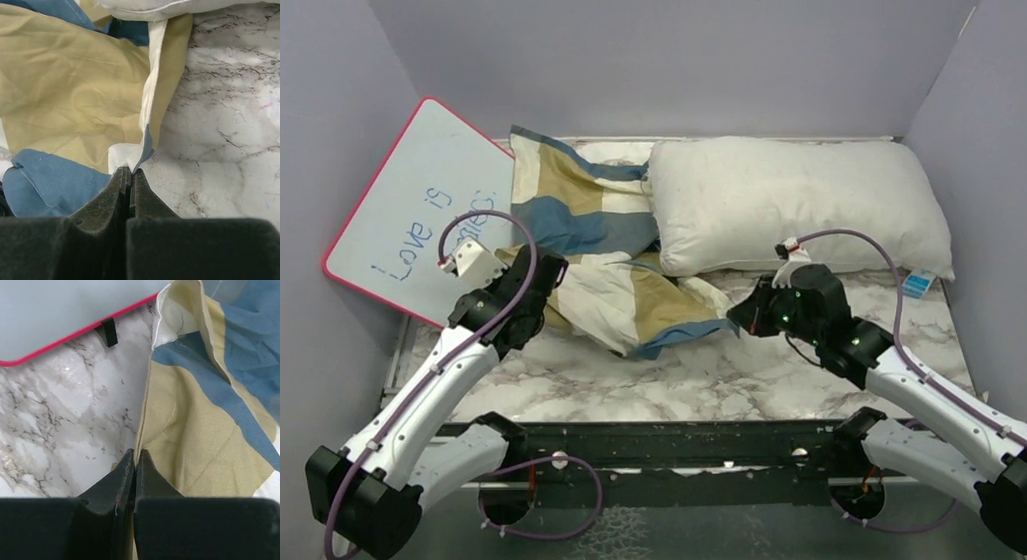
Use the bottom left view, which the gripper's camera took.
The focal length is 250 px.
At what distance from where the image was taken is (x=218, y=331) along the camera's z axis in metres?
0.27

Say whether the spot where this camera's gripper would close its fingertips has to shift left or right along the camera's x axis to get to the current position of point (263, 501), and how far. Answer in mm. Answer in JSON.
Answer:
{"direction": "right", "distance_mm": 18}

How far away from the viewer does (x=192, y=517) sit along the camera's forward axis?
0.03m

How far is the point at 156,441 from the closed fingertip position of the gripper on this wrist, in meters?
0.06

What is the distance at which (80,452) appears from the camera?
288mm

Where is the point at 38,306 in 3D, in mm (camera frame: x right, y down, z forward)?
(-90, -100, 226)

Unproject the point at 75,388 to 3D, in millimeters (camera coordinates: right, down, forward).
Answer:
(-72, -36, 286)

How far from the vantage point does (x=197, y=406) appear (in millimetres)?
214

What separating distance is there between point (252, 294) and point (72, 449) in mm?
273

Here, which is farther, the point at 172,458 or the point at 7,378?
the point at 7,378

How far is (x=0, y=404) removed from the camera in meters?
0.27

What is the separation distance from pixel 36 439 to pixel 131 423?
10.6 cm

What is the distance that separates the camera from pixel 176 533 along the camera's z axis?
0.03m

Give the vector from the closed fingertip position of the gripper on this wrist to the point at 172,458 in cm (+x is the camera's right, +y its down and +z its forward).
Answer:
(2.9, 1.2, 6.5)

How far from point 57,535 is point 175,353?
0.714 ft

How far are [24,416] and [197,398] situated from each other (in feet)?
0.60

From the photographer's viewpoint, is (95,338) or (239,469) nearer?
(239,469)

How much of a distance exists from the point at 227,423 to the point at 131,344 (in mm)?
151

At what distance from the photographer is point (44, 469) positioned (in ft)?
0.92

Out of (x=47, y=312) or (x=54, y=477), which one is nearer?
(x=47, y=312)

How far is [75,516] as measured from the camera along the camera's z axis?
0.03m

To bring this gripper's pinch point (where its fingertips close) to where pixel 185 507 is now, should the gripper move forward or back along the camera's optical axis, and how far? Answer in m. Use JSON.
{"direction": "back", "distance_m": 0.116}

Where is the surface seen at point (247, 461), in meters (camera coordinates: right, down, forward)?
(0.097, 0.038, 0.223)

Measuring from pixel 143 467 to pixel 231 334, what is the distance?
0.22 m

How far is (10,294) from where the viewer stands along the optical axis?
209 mm
